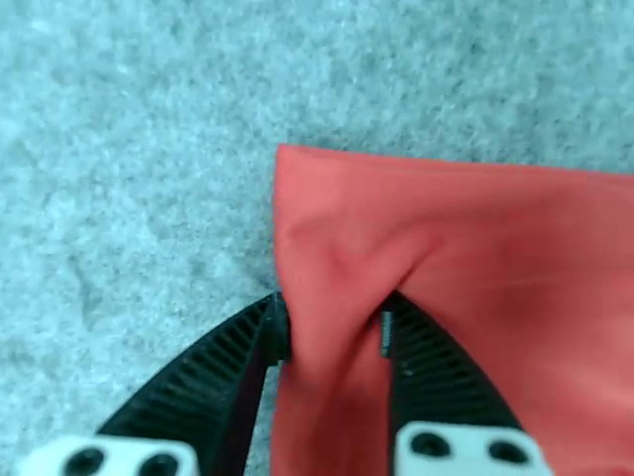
I need the actual distance from the spot at <272, 101> to the spot at <92, 86>, not the on-screen one. Give it in millimeters.
42mm
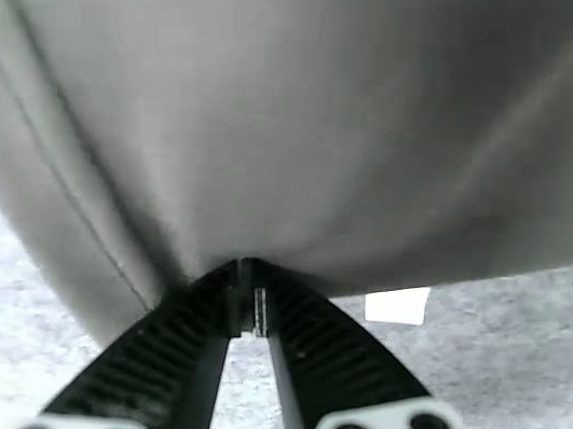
I need the actual distance from the spot at <282, 175> to the spot at <251, 17>, not the on-screen one. Give it in millimeters.
35mm
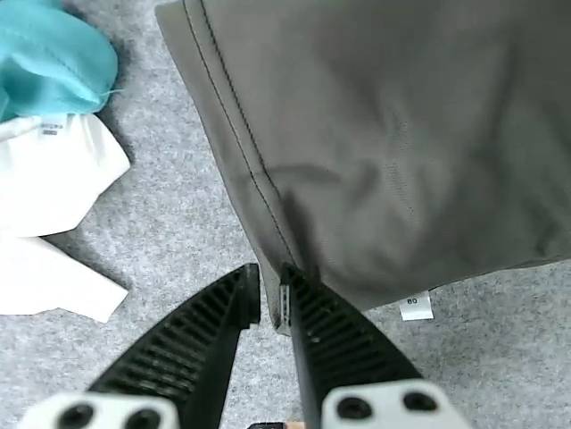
I need the actual distance from the spot at <354, 250> to the spot at <97, 398>, not the on-screen one. Give it in millimeters.
153mm
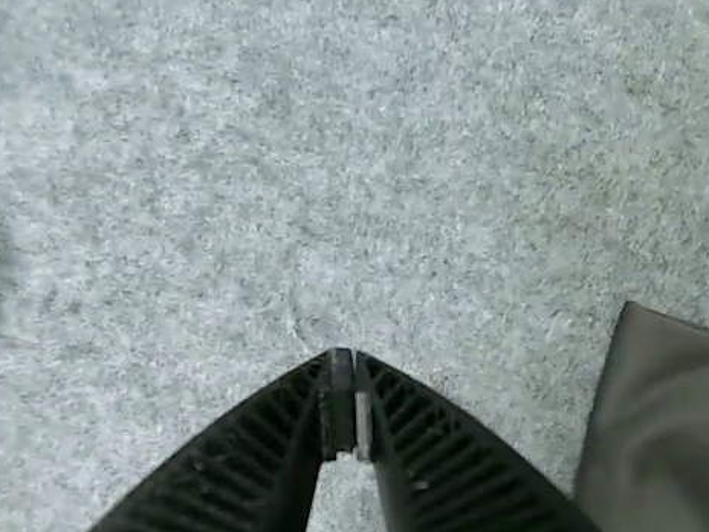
I need the actual distance from the spot at <341, 334> to the spot at <249, 286>, not the on-screen one. Give it in millimeters.
33mm
